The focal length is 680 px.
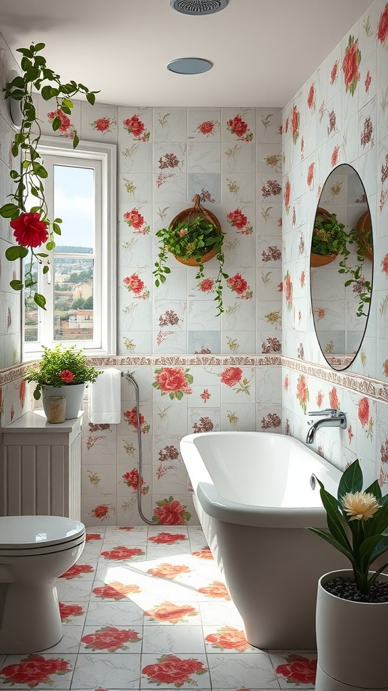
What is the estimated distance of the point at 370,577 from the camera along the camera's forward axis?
230cm

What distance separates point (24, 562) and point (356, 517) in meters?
1.23

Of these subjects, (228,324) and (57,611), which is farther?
(228,324)

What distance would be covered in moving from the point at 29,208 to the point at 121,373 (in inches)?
44.6

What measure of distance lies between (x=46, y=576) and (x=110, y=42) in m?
2.37

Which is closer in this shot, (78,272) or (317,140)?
(317,140)

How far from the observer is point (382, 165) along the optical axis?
263 cm

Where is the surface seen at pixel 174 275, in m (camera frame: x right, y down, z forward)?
(-0.13, -0.44, 4.30)

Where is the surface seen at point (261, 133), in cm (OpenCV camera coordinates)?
(42, -134, 430)

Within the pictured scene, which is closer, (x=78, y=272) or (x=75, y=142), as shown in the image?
(x=75, y=142)

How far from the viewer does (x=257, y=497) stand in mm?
3846

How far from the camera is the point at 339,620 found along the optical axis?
204 centimetres

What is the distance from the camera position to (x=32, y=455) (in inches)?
126

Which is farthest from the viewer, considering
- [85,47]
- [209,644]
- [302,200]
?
[302,200]

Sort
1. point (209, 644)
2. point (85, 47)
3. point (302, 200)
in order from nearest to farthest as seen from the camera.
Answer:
1. point (209, 644)
2. point (85, 47)
3. point (302, 200)

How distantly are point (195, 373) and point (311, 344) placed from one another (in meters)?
0.89

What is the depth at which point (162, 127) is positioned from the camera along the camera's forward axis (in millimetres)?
4262

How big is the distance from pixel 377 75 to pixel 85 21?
4.17 ft

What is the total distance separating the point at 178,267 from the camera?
169 inches

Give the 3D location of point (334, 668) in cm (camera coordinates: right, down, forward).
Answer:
(42, 97, 206)

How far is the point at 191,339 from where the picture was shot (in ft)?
14.2

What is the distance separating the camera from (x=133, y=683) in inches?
95.0

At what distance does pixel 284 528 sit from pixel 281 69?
2.39 meters
